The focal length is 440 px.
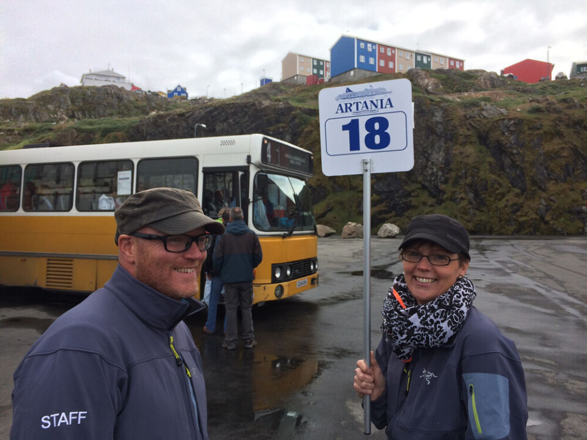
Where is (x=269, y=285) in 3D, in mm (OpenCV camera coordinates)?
(-430, 1160, 7855)

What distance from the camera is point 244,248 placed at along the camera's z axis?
6.61 m

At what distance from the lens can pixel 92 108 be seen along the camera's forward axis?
246 feet

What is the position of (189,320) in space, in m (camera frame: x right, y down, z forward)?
(-1.99, 1.92, 8.43)

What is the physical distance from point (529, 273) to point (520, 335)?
727 centimetres

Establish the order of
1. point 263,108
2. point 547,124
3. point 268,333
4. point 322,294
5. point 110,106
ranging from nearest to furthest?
point 268,333 < point 322,294 < point 547,124 < point 263,108 < point 110,106

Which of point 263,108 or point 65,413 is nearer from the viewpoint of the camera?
point 65,413

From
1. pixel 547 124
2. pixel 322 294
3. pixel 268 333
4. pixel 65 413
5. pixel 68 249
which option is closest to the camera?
pixel 65 413

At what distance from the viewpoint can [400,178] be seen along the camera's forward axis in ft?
122

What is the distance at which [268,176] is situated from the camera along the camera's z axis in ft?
27.0

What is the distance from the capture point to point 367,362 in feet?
7.73

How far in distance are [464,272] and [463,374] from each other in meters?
0.58

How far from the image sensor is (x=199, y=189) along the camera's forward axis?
8297 mm

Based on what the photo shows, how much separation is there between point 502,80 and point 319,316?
67.9 meters

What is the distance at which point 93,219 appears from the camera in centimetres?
905

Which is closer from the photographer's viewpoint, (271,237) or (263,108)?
(271,237)

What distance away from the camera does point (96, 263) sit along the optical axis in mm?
8867

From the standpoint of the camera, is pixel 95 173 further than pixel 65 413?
Yes

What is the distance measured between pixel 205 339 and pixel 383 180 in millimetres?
31835

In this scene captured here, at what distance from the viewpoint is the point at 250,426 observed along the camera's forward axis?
165 inches

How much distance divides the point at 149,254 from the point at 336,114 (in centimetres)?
177

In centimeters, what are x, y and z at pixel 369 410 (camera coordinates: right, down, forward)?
(40, 101, 232)

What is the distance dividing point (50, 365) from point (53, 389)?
2.6 inches
